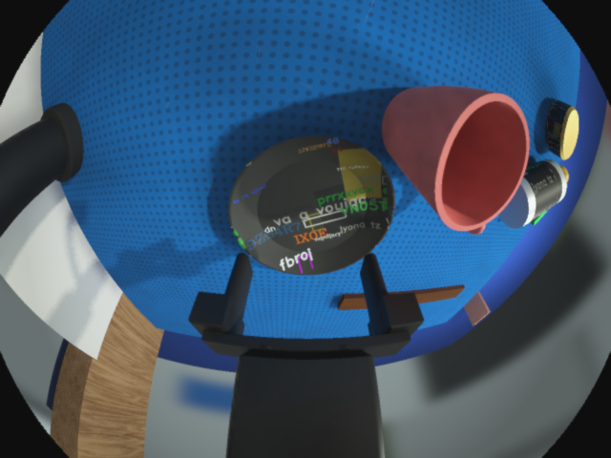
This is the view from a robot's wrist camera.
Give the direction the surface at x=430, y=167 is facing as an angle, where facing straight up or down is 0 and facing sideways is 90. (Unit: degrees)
89
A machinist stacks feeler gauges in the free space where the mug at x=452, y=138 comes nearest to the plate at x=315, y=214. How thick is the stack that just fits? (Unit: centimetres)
1.0
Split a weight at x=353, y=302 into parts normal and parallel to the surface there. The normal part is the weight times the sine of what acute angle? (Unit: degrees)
89
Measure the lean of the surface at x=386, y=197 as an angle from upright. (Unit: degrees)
56
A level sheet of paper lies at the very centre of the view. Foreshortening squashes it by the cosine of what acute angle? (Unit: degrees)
39
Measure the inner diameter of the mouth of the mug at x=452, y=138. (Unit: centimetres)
7.6
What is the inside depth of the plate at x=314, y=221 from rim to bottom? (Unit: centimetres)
1.3
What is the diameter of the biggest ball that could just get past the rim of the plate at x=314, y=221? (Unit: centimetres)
13.9
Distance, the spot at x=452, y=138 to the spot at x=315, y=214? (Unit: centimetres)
12.9
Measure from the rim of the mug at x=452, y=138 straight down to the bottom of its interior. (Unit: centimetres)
7.9
